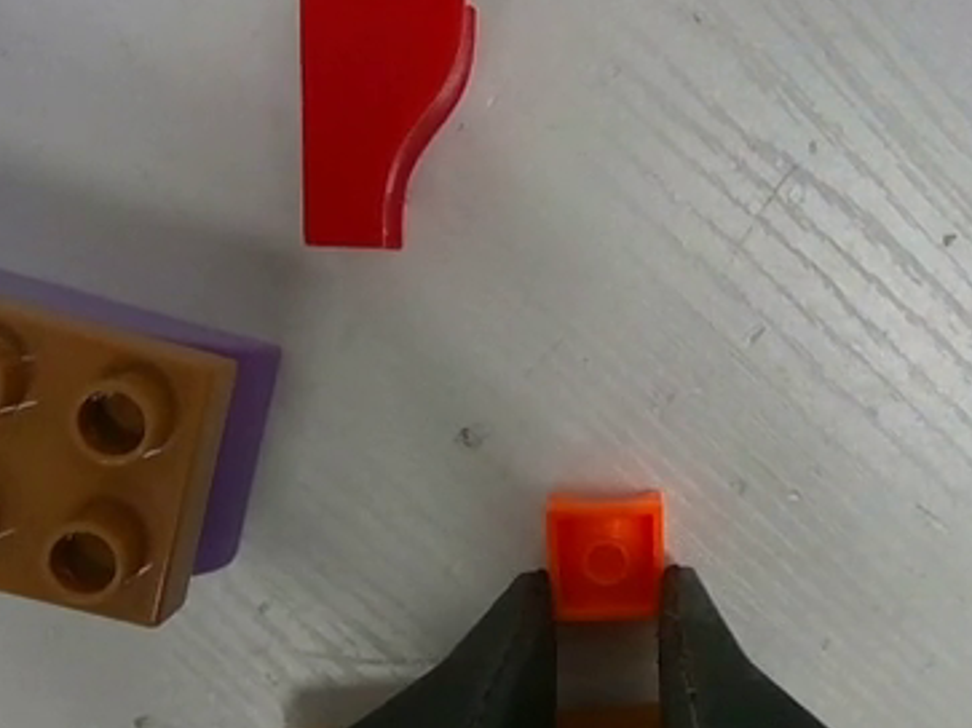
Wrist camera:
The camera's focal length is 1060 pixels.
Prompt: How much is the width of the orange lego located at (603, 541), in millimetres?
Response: approximately 15 mm

